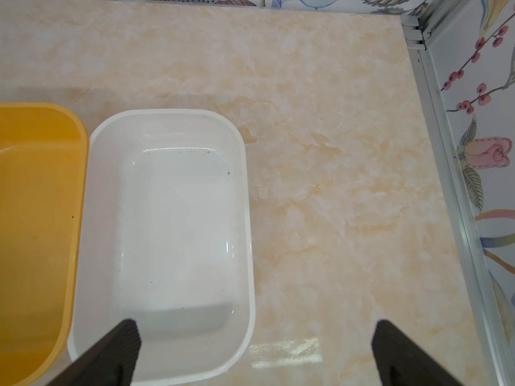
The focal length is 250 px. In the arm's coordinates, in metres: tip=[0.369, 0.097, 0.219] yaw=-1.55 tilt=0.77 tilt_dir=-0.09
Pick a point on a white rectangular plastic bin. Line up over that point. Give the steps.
White rectangular plastic bin: at (164, 258)
Going straight down, the gripper lands at: (238, 297)
Error right in the image: about -0.089 m
Error up in the image: about 0.040 m
Image right, in the arm's axes = (cos(yaw), sin(yaw)) = (cos(-1.55), sin(-1.55)) = (0.021, -1.000)
Image up, in the arm's axes = (-sin(yaw), cos(yaw)) = (1.000, 0.021)
Move = error right * image right + error up * image up = -0.089 * (0.021, -1.000) + 0.040 * (1.000, 0.021) = (0.038, 0.090) m
Target = tip + move = (0.369, 0.097) + (0.038, 0.090) = (0.407, 0.187) m
Distance to move = sqrt(0.038^2 + 0.090^2) = 0.098 m
Lined up before moving (within 0.02 m)? 0.098 >= 0.02, so no
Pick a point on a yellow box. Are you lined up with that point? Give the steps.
Yellow box: at (0, 157)
Going straight down, the gripper lands at: (238, 297)
Error right in the image: about -0.290 m
Error up in the image: about 0.145 m
Image right, in the arm's axes = (cos(yaw), sin(yaw)) = (cos(-1.55), sin(-1.55)) = (0.021, -1.000)
Image up, in the arm's axes = (-sin(yaw), cos(yaw)) = (1.000, 0.021)
Move = error right * image right + error up * image up = -0.290 * (0.021, -1.000) + 0.145 * (1.000, 0.021) = (0.139, 0.293) m
Target = tip + move = (0.369, 0.097) + (0.139, 0.293) = (0.508, 0.390) m
Distance to move = sqrt(0.139^2 + 0.293^2) = 0.324 m
Lined up (within 0.02 m)? 0.324 >= 0.02, so no
